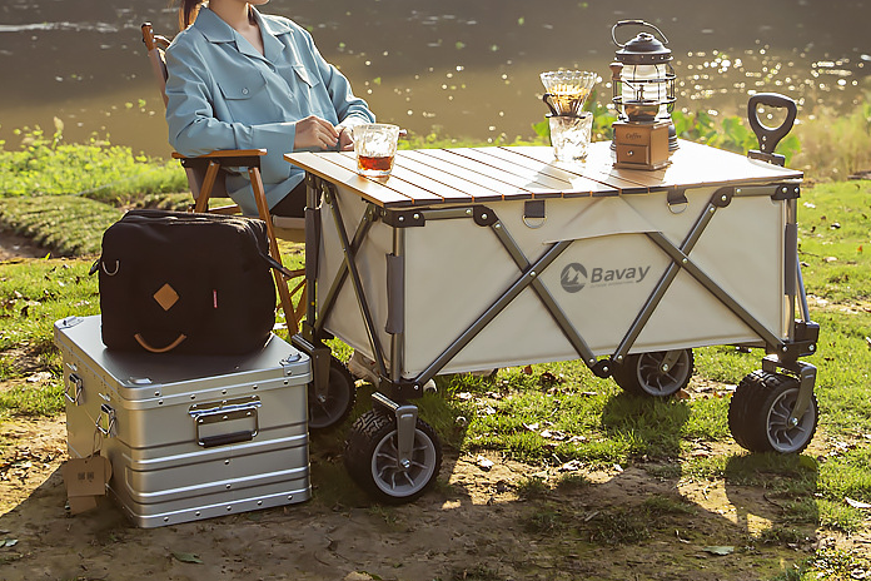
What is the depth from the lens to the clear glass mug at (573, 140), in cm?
334.3
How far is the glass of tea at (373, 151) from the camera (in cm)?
314.3
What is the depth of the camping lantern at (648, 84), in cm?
319.9
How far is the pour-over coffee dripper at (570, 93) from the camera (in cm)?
327.5
